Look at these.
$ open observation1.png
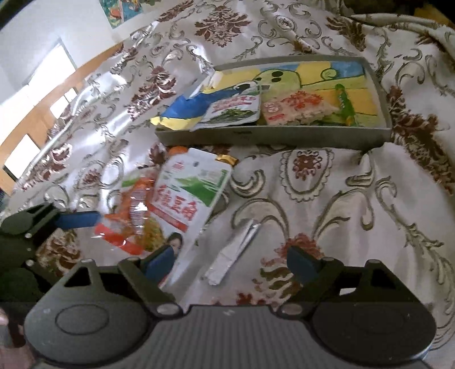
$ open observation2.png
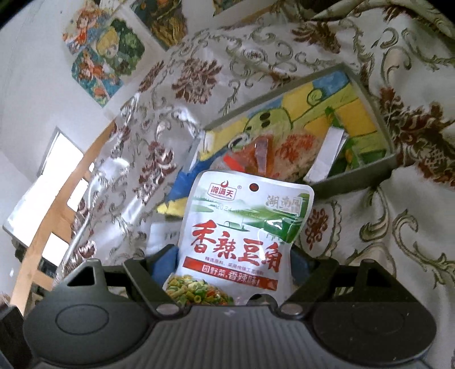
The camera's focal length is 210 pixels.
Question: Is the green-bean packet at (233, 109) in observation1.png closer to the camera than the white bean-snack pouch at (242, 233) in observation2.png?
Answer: nope

